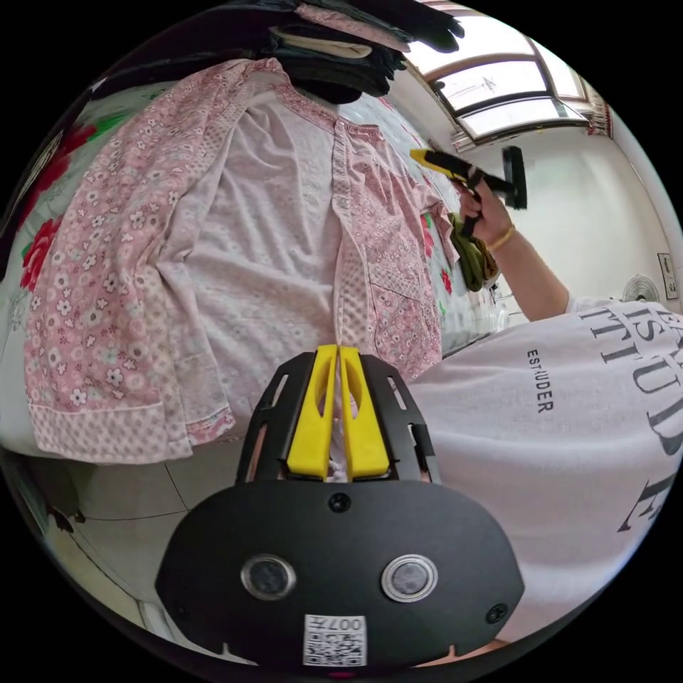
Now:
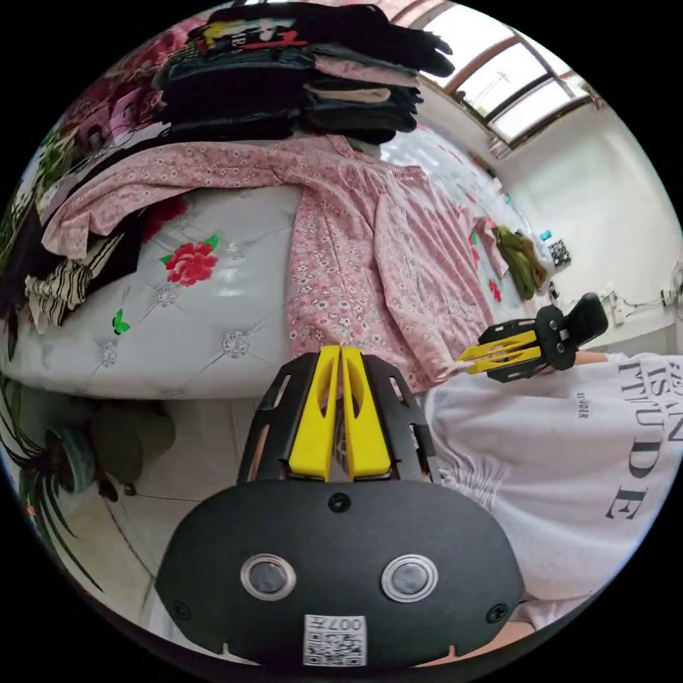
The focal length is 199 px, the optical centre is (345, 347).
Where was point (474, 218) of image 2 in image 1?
[430, 196]
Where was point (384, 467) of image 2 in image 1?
on the gripper
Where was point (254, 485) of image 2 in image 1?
on the gripper
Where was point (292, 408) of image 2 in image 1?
on the gripper
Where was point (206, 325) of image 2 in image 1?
out of view
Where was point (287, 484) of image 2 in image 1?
on the gripper
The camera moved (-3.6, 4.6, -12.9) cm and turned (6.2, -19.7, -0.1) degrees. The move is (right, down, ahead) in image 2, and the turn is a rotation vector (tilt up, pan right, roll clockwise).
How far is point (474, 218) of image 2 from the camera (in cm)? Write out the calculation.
Same point in image 1: (430, 196)
Lens distortion: too large to triangulate
Depth ≈ 58.1 cm
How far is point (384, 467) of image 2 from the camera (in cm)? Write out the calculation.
Same point in image 1: it moves with the camera, so can't triangulate
Depth ≈ 6.0 cm
